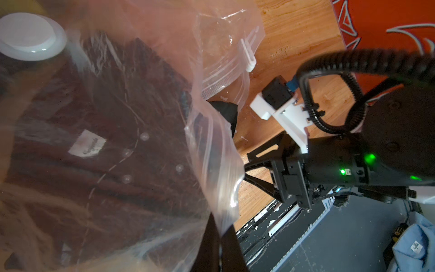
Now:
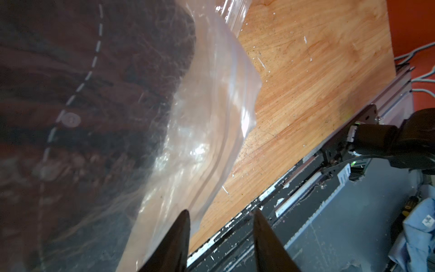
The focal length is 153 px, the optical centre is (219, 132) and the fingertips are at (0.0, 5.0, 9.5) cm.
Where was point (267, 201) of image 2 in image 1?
[260, 222]
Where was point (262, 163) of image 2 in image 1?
[255, 190]
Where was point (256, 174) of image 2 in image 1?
[251, 199]
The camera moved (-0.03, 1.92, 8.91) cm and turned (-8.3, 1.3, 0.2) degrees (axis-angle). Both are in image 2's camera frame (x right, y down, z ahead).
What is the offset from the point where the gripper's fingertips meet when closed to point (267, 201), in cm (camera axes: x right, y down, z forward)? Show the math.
Same point in image 1: (260, 222)
Lens distortion: small, but non-square pixels can throw off triangulation
Depth ≈ 26.6 cm
Right of the camera ≈ 8.3 cm
Down from the camera ≈ 11.3 cm
Offset = (right, down, depth) - fingertips = (8.3, 11.3, 26.6) - (0.0, 5.0, 9.5) = (8.3, 6.3, 17.1) cm
Is that point where the fingertips would close? no
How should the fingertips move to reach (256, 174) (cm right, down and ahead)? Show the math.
Same point in image 1: (251, 199)
Lens distortion: small
With the camera's turn undone = (251, 199) rotated by (8.3, -1.3, -0.2) degrees = (246, 174)
Shift in x = 246 - 256 = -10 px
Pixels from centre = 246 - 219 = 27 px
Depth = (focal length · move right - pixels from centre · move ahead) / shift = (153 · (-0.03) - 27 · 8.91) / (-10) = (-4.59 - 240.57) / (-10) = -245.16 / (-10) = 24.5 cm
Right of the camera ≈ 6.0 cm
Down from the camera ≈ 6.4 cm
Offset = (right, down, depth) - fingertips = (6.0, 6.4, 24.5) - (0.0, 5.0, 9.5) = (6.0, 1.4, 15.0) cm
Is that point where the fingertips would close? no
